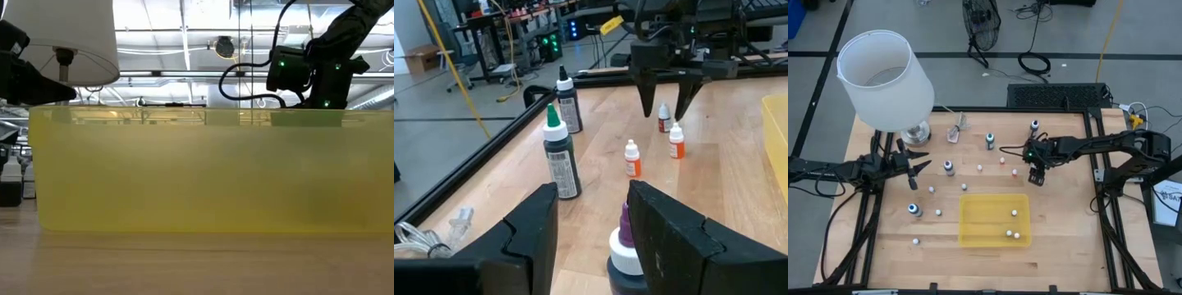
[request] The purple bottle at pixel x=624, y=258: still ahead of the fingertips after they advance 10 centimetres in the direction they face? Yes or no?
[reply] No
[request] Must the jaws be moved left so they line up with the purple bottle at pixel x=624, y=258? Yes or no?
[reply] No
[request] The purple bottle at pixel x=624, y=258 relative to the end effector axis, up/down, as seen from the wrist camera?
[reply] 9.6 centimetres down
